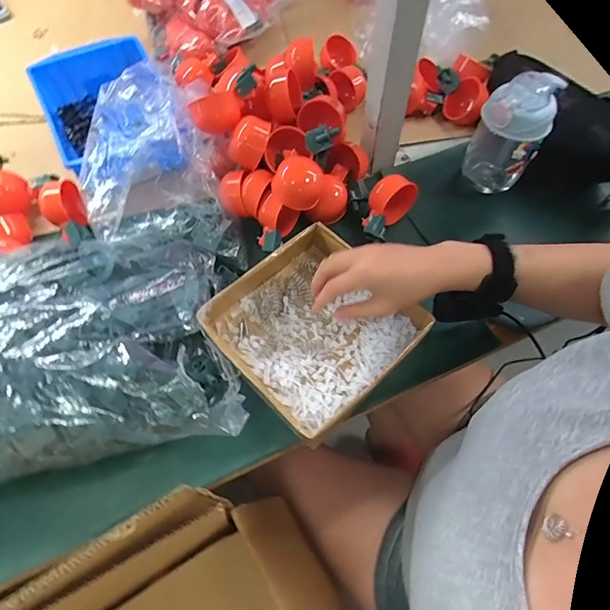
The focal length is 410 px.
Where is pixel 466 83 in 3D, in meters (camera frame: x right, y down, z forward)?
(0.245, -0.336, 0.622)

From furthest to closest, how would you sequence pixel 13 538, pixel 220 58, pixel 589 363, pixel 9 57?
pixel 9 57 > pixel 220 58 > pixel 13 538 > pixel 589 363

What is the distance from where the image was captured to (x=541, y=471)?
0.821ft

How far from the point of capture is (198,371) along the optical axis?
44.9 cm

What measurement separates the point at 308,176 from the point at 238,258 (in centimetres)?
13.4

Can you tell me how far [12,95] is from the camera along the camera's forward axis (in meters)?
0.75

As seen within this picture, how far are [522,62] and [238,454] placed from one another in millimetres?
687

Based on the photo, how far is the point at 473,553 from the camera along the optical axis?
0.26 m

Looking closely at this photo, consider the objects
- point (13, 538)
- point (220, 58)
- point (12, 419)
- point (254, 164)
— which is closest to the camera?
point (12, 419)

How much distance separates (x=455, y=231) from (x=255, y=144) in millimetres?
297

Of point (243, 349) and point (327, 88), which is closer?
point (243, 349)

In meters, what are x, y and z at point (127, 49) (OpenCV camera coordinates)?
(-0.285, -0.410, 0.662)

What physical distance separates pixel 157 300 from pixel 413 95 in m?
0.50

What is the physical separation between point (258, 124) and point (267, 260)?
17.3 cm

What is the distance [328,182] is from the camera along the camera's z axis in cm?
53.0

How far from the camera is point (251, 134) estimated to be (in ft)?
1.67

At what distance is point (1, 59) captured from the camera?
0.78 m

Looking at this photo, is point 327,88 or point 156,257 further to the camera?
point 327,88

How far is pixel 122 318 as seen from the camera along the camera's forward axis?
422mm

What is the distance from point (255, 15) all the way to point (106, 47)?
0.26m

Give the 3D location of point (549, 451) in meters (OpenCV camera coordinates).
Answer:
(0.151, 0.090, 0.254)

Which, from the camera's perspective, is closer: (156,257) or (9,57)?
(156,257)

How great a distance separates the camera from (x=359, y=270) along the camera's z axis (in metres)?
0.39
